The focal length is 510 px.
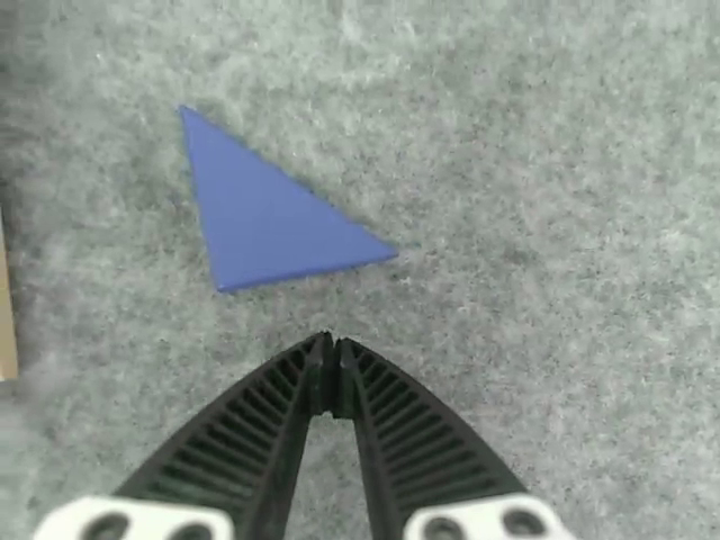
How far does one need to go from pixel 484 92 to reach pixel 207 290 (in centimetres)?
9.7

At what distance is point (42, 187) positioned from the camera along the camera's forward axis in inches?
5.06

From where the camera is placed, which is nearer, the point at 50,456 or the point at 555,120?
the point at 50,456

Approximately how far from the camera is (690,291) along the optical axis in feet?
0.52

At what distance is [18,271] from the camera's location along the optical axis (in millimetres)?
126

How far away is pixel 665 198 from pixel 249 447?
143 mm

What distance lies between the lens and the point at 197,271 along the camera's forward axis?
13.3 cm

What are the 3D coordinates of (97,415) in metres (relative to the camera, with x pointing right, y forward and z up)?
(-0.064, 0.127, -0.037)

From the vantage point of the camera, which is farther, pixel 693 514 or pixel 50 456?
pixel 693 514

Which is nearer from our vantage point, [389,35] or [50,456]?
[50,456]

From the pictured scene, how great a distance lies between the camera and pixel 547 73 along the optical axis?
0.15 metres

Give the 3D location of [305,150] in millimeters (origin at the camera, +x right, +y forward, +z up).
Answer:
(-13, 140, 32)

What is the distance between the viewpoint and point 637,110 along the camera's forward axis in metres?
0.16

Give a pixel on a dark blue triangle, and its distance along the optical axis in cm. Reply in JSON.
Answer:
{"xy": [264, 214], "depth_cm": 12.8}

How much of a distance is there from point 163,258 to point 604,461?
0.446 ft

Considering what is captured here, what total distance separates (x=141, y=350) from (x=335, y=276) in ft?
0.17

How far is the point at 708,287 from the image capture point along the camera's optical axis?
158mm

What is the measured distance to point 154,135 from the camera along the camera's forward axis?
0.13 meters
